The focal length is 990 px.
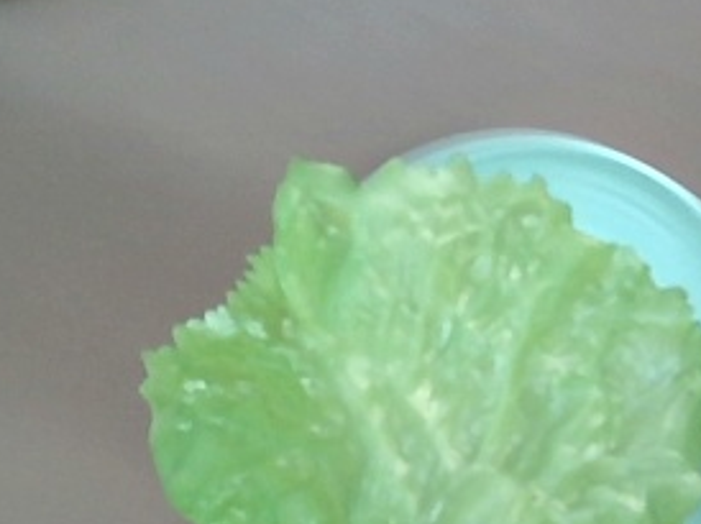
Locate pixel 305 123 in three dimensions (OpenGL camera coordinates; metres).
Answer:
(-0.017, 0.057, -0.429)

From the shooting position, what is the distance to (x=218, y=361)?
16.1 cm

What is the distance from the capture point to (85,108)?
45.8 centimetres

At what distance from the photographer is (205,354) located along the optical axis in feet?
0.54

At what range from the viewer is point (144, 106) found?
0.45m

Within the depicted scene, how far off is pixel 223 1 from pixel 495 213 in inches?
11.41

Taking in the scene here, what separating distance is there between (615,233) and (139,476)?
9.56 inches

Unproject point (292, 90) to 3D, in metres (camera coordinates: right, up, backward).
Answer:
(-0.023, 0.071, -0.429)

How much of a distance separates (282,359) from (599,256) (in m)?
0.06

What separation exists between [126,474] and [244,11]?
0.21 meters

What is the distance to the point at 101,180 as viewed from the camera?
459 mm

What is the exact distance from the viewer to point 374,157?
0.42 m

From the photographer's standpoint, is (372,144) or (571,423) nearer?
(571,423)

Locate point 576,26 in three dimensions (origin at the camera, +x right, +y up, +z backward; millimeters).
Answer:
(90, 93, -392)

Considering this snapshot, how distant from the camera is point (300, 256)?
169mm

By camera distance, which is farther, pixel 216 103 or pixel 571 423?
pixel 216 103

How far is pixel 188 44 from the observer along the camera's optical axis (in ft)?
1.45

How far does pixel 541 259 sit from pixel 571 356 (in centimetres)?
2.0

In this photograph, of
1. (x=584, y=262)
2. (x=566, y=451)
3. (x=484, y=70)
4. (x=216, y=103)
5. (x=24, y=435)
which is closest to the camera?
(x=566, y=451)

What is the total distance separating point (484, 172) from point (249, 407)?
25.1cm

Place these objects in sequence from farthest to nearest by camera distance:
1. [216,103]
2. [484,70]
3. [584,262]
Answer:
1. [216,103]
2. [484,70]
3. [584,262]

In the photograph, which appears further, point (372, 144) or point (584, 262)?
point (372, 144)

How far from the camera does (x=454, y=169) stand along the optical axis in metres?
0.18
